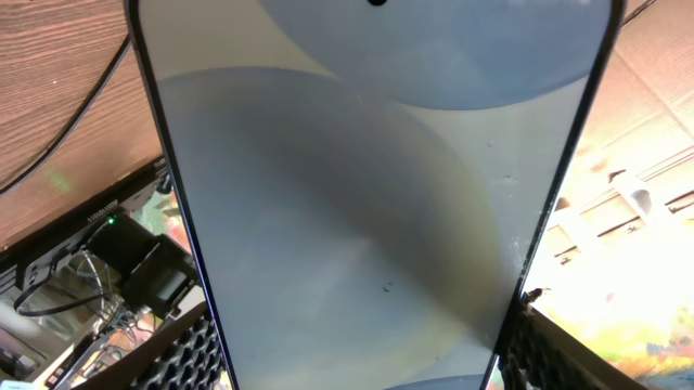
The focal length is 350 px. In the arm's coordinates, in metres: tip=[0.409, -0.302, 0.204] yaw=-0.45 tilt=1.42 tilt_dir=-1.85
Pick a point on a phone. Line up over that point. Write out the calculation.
Phone: at (370, 119)
Where the gripper would land: (344, 320)
Gap right in the picture ~ 0.044 m
Gap up in the picture ~ 0.018 m
Picture right, in the arm's axes = (cos(yaw), sin(yaw)) = (cos(-0.45), sin(-0.45)) = (0.900, -0.435)
Picture up, in the arm's axes = (-sin(yaw), cos(yaw)) = (0.435, 0.900)
Move = gap right * picture right + gap up * picture up = 0.044 * (0.900, -0.435) + 0.018 * (0.435, 0.900) = (0.047, -0.003) m
Target = tip + move = (0.409, -0.302) + (0.047, -0.003) = (0.456, -0.305) m
Distance to move = sqrt(0.047**2 + (-0.003)**2) = 0.047 m
Lined up to begin with (within 0.02 m)? 0.047 >= 0.02, so no
